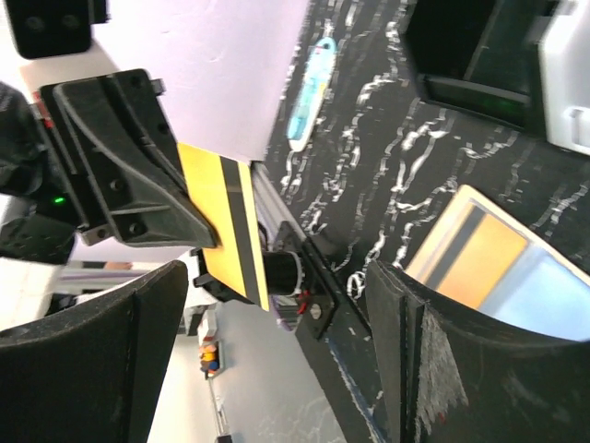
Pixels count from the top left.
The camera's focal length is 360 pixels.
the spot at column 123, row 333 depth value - 9.0 cm
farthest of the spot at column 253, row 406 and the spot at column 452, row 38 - The spot at column 253, row 406
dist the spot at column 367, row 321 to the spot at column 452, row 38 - 27.9 cm
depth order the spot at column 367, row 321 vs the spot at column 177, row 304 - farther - The spot at column 367, row 321
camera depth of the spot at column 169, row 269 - 12.7 cm
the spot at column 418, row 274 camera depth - 32.6 cm
